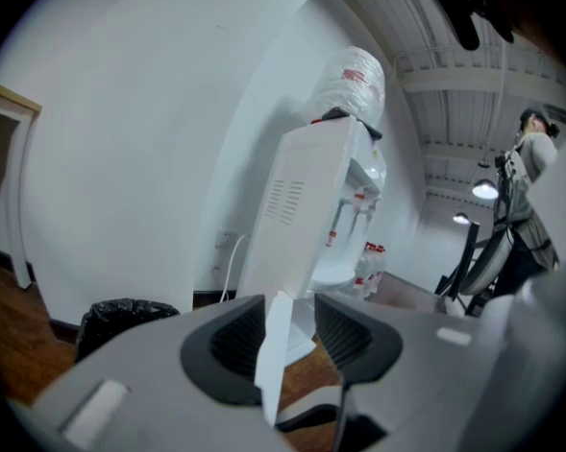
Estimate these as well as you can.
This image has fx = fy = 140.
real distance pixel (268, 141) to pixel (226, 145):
0.185 meters
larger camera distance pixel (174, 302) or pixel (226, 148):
Pixel (226, 148)
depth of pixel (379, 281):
1.408 meters
